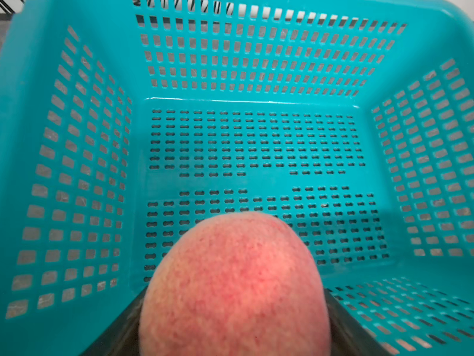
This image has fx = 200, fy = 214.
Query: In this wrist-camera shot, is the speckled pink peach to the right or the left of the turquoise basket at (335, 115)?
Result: left
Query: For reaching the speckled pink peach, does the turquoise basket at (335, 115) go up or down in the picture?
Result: down
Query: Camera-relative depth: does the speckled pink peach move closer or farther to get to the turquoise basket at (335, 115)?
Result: farther
